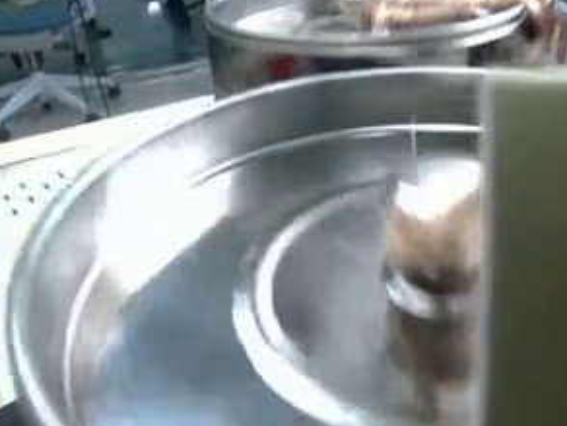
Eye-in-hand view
Let me know the depth of the point at x=185, y=51. -> 3.92 m.
Looking at this photo, what's the depth of the point at x=14, y=102? -> 3.24 m.
Farther one, the point at x=241, y=69 or the point at x=169, y=26? -> The point at x=169, y=26.
